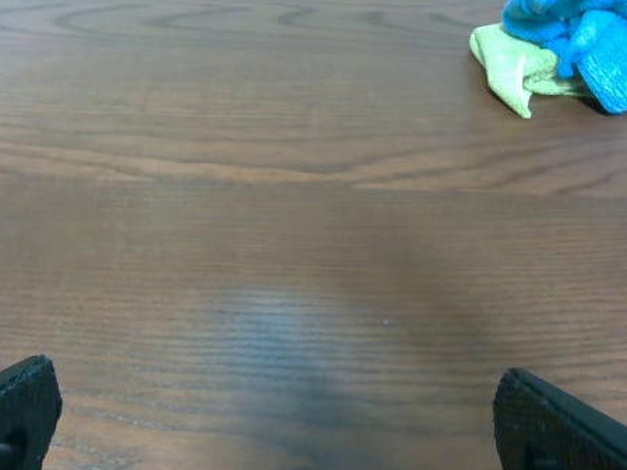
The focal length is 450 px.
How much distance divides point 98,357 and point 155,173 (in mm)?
142

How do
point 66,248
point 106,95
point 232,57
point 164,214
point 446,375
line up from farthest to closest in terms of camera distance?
point 232,57 → point 106,95 → point 164,214 → point 66,248 → point 446,375

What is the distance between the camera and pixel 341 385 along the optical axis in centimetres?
22.7

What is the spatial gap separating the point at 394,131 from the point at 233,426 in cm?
25.4

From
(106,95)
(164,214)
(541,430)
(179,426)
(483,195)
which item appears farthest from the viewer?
(106,95)

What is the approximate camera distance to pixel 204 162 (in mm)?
328

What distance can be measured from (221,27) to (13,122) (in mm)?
230

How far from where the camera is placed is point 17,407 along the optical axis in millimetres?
77

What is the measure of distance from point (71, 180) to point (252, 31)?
25.8 centimetres

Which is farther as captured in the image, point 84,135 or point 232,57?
point 232,57

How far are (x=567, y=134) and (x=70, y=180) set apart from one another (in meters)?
0.383

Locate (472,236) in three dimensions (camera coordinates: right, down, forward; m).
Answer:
(0.101, 0.001, 0.299)

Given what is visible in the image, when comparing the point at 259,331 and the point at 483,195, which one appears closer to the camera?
the point at 259,331

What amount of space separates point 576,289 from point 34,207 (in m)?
0.344

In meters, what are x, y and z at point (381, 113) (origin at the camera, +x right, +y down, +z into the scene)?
(0.056, -0.101, 0.382)

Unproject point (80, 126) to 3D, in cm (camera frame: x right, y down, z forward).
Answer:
(-18.7, -8.7, 34.6)

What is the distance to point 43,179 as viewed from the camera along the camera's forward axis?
0.305m

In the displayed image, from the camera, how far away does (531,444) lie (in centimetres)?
8.6

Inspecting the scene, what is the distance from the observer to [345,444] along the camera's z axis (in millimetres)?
209

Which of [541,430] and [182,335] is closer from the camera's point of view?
[541,430]

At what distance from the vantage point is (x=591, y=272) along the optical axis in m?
0.287

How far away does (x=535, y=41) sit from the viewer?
0.407 m

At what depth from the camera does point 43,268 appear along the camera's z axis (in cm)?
25.7
